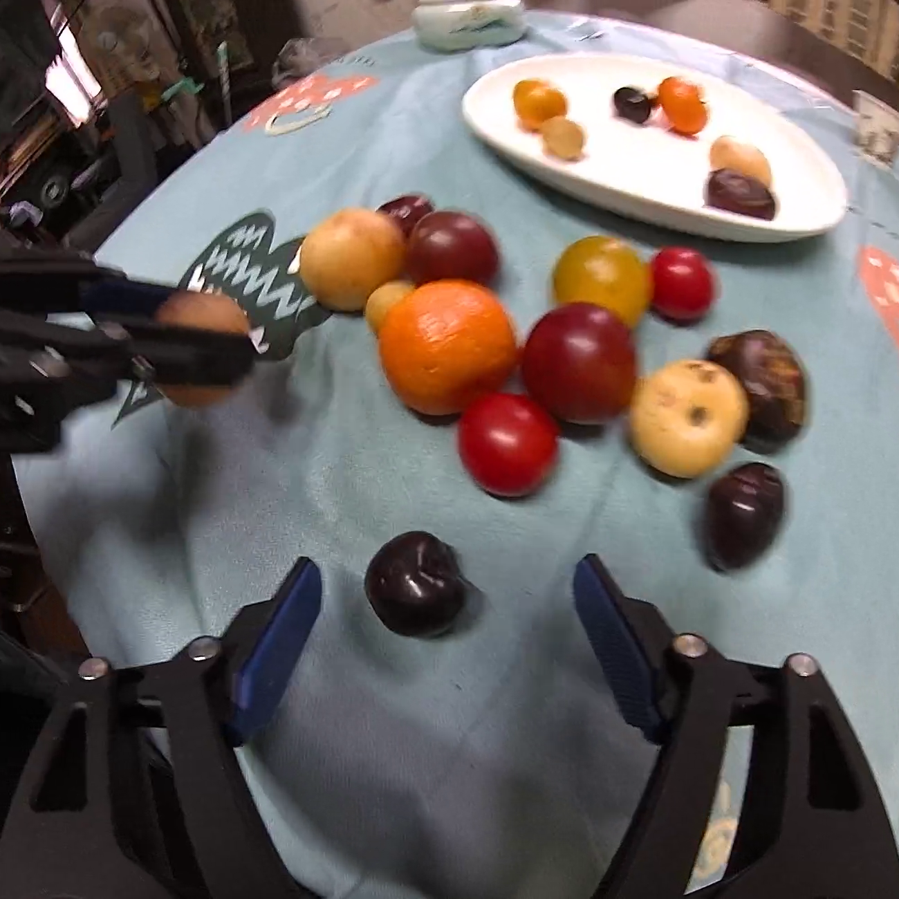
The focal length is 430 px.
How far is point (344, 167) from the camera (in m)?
0.230
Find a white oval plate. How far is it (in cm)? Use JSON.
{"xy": [644, 173], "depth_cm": 18.6}
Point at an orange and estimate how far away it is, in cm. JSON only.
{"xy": [448, 348], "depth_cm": 12.2}
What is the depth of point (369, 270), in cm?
15.5
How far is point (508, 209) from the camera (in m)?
0.188
